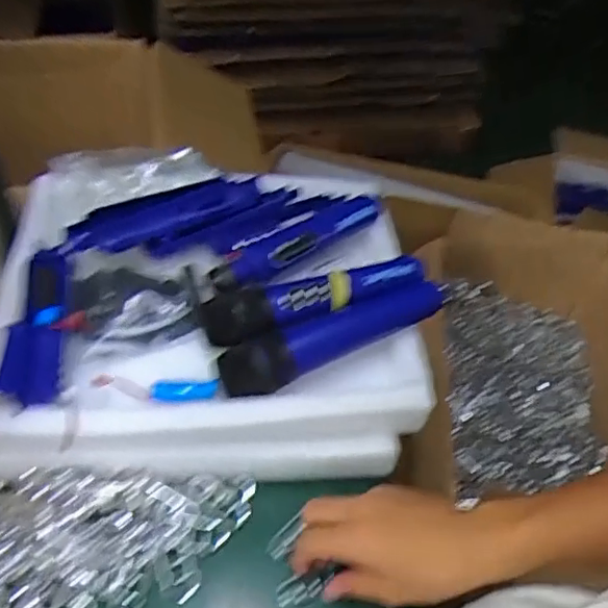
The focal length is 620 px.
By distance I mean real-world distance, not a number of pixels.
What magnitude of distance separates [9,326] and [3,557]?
0.18 metres

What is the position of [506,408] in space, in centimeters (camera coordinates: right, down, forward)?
(33.2, 17.2, 101.2)

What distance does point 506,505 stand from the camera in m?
0.42

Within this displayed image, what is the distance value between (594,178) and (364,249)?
136.5cm

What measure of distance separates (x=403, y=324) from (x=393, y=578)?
7.95 inches

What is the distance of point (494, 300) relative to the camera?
107.5 centimetres

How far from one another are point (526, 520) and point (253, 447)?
0.21m

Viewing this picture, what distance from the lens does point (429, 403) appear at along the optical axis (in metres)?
0.49

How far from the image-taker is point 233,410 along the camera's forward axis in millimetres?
474

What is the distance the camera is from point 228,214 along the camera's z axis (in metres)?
0.61

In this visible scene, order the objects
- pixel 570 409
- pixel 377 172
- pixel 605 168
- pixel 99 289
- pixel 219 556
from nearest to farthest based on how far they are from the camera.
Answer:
1. pixel 219 556
2. pixel 99 289
3. pixel 570 409
4. pixel 377 172
5. pixel 605 168

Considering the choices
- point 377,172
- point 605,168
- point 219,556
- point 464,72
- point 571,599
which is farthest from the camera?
point 464,72

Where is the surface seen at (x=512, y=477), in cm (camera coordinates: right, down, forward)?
(31.5, 26.1, 93.0)

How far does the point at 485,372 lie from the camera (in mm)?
1038

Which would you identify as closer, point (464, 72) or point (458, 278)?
point (458, 278)

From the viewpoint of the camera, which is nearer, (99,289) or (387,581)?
(387,581)

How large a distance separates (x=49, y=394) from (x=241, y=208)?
0.835ft

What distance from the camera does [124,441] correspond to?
0.48 meters

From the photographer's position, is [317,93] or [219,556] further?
[317,93]

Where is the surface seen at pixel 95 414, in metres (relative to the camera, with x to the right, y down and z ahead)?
(-0.157, 0.084, 0.466)

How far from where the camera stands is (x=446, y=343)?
1.04 m

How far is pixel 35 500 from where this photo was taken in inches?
18.95

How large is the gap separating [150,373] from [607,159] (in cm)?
167.2
